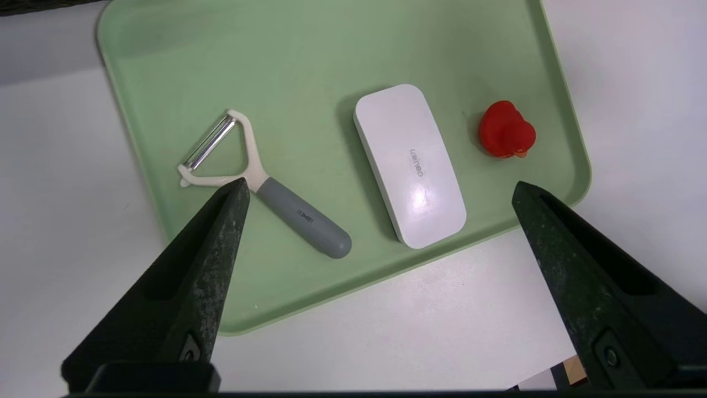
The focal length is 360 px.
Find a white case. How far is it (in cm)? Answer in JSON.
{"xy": [411, 163], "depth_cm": 27.9}
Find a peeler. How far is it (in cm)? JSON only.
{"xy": [265, 185], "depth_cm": 27.1}
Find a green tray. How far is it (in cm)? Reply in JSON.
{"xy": [165, 67], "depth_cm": 27.4}
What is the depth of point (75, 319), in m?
0.255
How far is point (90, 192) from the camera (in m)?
0.261
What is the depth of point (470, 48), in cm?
33.3
